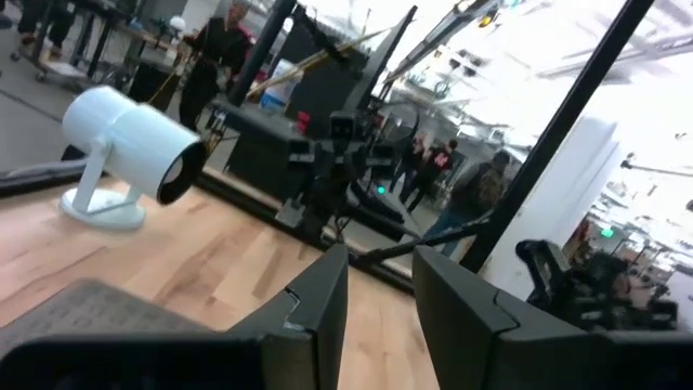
Is pixel (257, 67) at a shallower depth than pixel (140, 265)? Answer in JSON.
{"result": false}
How far is pixel (221, 134) from where the picture was taken, in centimetres? Answer in JSON.
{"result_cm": 99.3}
What's the camera's distance to pixel (605, 53), in centimetres? Answer in JSON.
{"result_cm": 70.7}
Camera distance of pixel (319, 116), in centimetres? Answer in JSON.
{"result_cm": 120.5}
